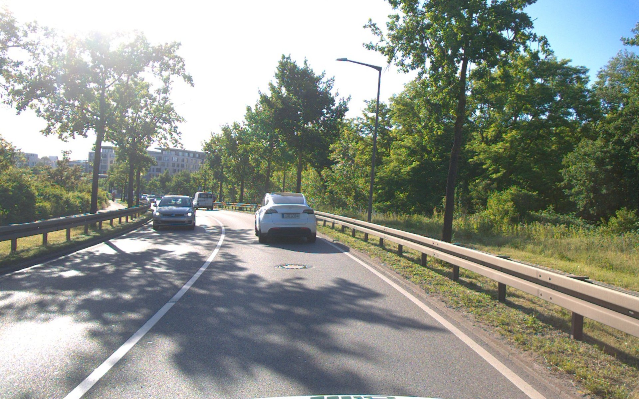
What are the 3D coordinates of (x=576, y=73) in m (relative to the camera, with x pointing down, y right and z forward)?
(-7.24, 15.52, 33.14)

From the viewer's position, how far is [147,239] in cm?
1865

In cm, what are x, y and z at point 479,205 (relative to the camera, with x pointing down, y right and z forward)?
(55, 989, 3437)

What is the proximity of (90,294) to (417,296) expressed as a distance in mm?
5093

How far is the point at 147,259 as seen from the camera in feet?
42.2

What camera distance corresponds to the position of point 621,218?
21.5 meters

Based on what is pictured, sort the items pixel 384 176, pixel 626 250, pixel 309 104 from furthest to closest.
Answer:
pixel 384 176, pixel 309 104, pixel 626 250

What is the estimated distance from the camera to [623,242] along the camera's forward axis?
17.9 meters

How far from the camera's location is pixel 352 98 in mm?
35243

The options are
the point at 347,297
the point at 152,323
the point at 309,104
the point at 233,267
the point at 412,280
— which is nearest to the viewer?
the point at 152,323

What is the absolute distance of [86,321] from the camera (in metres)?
6.54

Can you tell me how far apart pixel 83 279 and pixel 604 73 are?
3555 centimetres

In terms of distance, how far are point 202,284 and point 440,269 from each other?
4.75 metres

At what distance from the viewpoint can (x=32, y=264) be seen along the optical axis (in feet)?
38.4

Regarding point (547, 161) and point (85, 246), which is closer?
point (85, 246)

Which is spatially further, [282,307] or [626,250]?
[626,250]

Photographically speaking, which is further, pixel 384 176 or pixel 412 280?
pixel 384 176

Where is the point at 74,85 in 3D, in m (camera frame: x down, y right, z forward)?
(-3.79, -8.97, 19.24)

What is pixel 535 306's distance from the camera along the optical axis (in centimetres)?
720

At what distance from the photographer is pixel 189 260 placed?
1276 centimetres

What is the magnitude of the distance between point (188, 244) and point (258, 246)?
2.23 metres

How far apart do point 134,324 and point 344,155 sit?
41468 millimetres

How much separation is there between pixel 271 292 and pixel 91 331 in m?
3.05
